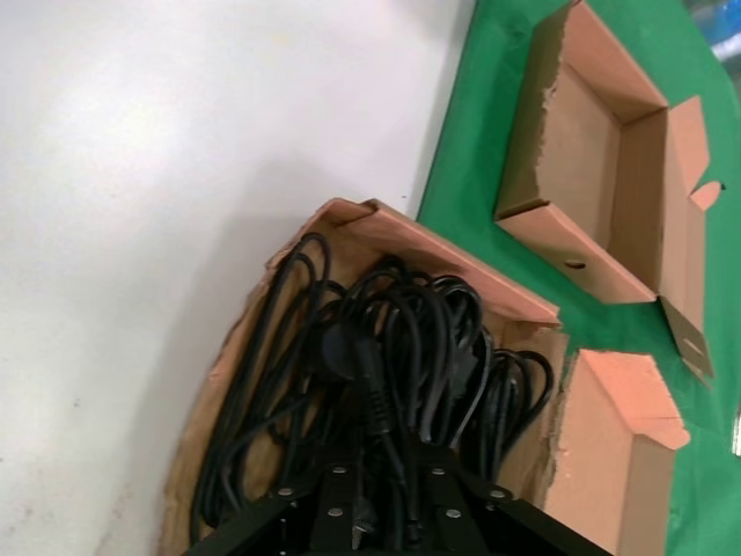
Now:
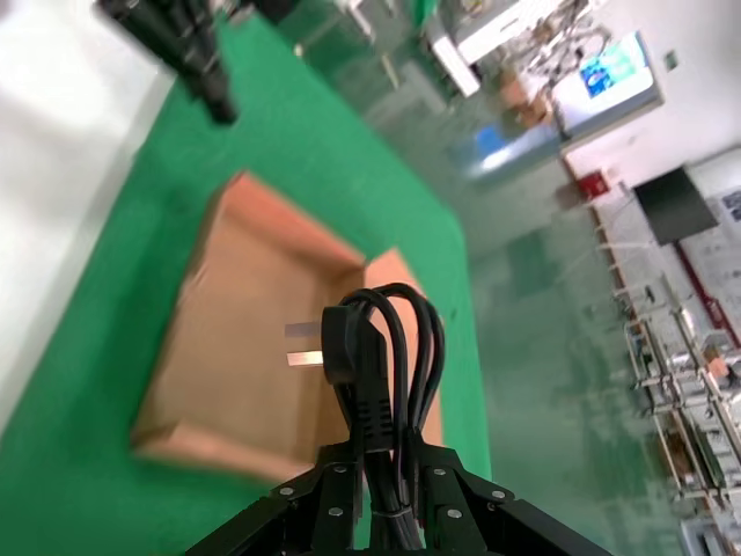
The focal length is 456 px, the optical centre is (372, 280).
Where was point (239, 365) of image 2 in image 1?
[556, 182]
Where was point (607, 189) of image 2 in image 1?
out of view
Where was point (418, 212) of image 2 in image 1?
[699, 72]
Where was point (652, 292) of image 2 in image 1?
out of view
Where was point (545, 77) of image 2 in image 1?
out of view
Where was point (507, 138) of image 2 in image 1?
out of view
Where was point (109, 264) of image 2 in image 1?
[476, 73]
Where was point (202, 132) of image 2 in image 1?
out of view
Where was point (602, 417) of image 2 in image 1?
out of view
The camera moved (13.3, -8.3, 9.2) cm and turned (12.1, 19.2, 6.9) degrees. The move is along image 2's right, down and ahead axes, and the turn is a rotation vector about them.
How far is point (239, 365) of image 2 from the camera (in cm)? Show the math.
Match in image 1: (556, 182)
Lens distortion: small
With the camera's turn undone = (556, 182) rotated by (-12.1, -19.2, -6.9) degrees = (386, 273)
Parallax in x = 386 - 239 = 147 px
Pixels from centre = 386 - 372 = 14 px
Depth = (focal length * move right - pixels from centre * move ahead) / parallax = (456 * 13.3 - 14 * 9.2) / 147 = (6064.8 - 128.8) / 147 = 5936 / 147 = 40.4 cm
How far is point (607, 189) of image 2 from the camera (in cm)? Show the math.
Match in image 1: out of view, so can't triangulate
Estimated depth ~ 678.4 cm
